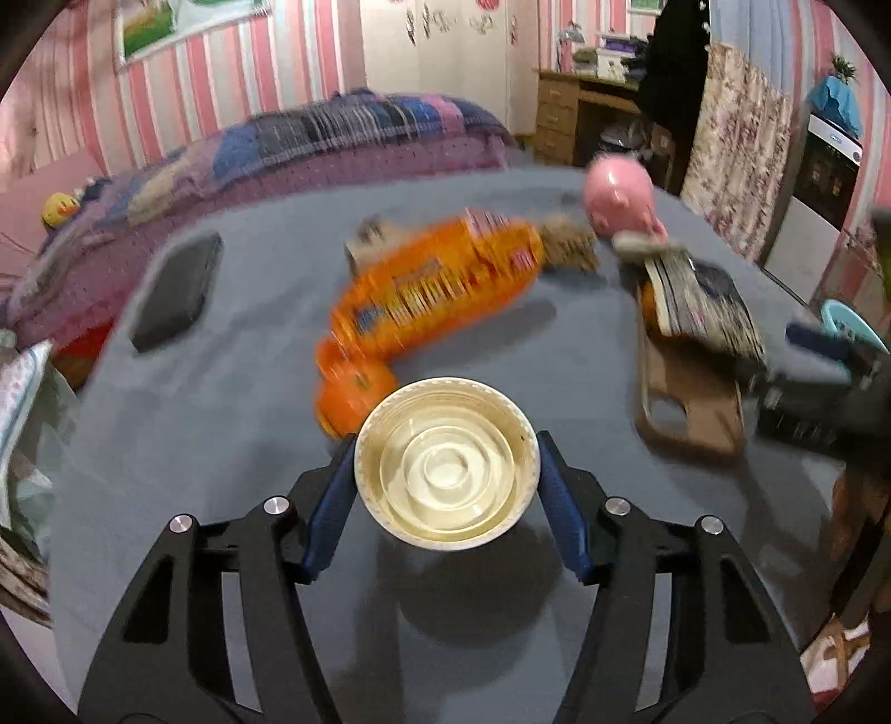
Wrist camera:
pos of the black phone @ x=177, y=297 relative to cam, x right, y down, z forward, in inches (-9.2, -2.0, 9.1)
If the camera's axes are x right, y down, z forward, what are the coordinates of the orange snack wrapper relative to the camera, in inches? (0.4, -2.0, 8.0)
